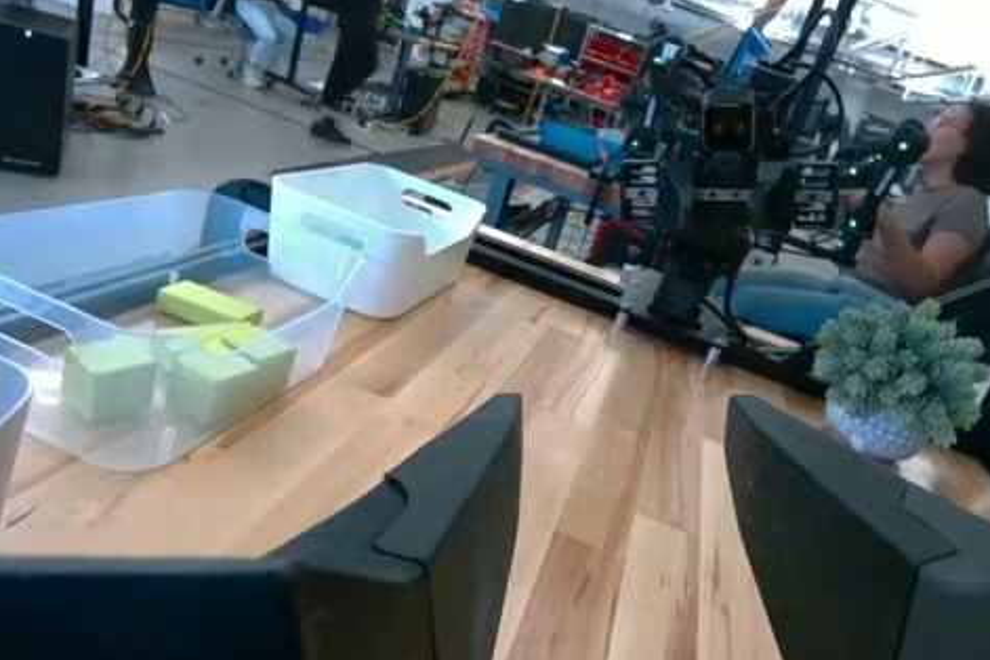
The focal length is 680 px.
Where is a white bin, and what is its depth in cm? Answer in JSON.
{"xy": [408, 244], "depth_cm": 53.9}
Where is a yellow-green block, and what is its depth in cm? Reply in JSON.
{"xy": [194, 303], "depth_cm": 45.0}
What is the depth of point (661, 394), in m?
0.610
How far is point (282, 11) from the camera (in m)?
4.527
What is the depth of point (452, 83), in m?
4.556
